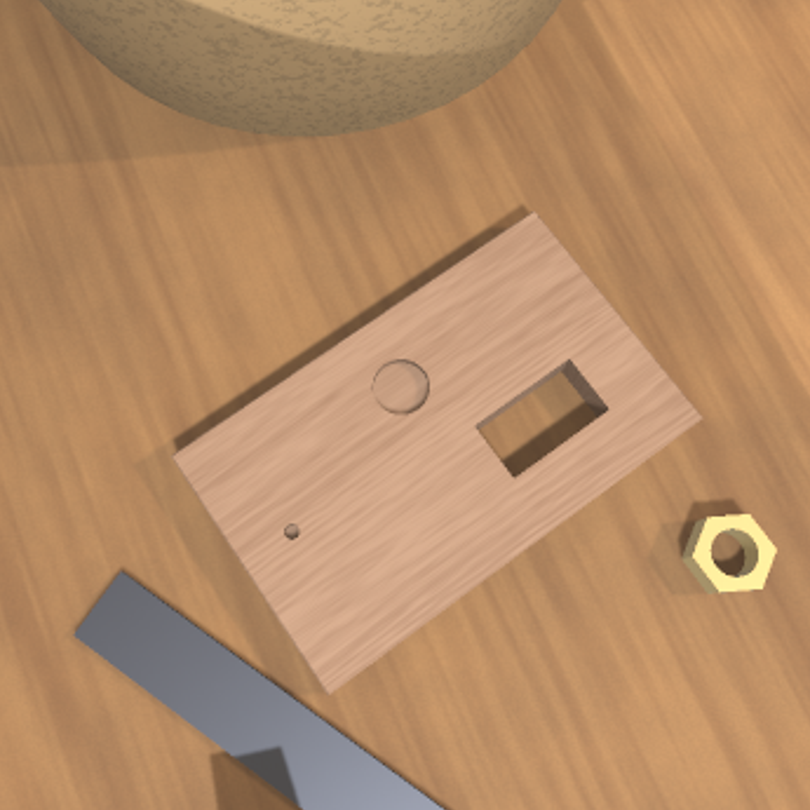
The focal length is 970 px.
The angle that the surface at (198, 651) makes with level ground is 1°.
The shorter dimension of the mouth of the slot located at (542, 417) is 1.7 cm.
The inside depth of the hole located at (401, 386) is 0.4 cm.
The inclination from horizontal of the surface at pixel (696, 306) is 0°.
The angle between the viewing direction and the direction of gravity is 13°.
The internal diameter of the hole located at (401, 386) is 1.5 cm.
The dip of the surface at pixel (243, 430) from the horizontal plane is 0°.
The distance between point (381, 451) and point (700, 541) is 8.6 cm.
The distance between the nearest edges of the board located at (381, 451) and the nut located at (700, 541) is 2.1 cm.
